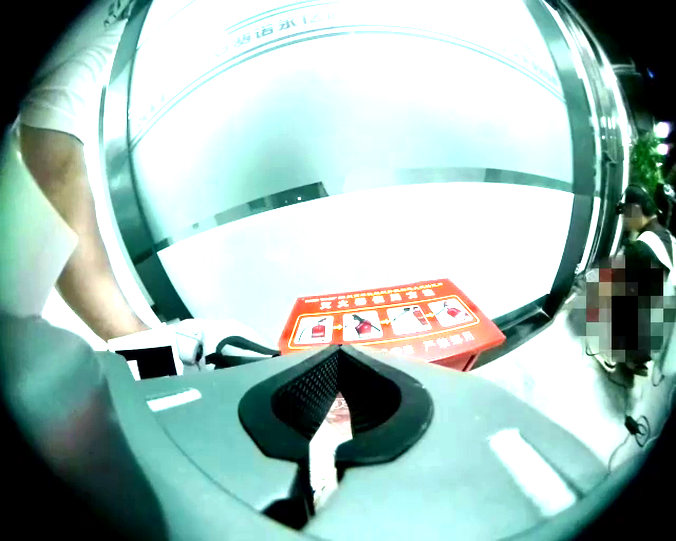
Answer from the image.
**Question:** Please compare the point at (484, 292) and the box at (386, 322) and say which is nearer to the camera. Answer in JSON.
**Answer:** {"value": "box at (386, 322)"}

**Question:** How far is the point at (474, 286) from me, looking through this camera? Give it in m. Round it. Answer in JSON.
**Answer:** {"value_m": 0.49}

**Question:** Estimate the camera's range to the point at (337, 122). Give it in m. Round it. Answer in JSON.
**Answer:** {"value_m": 0.29}

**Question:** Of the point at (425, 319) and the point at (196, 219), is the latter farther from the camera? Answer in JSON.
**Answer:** {"value": true}

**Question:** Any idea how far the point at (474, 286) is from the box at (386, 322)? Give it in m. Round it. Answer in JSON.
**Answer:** {"value_m": 0.48}

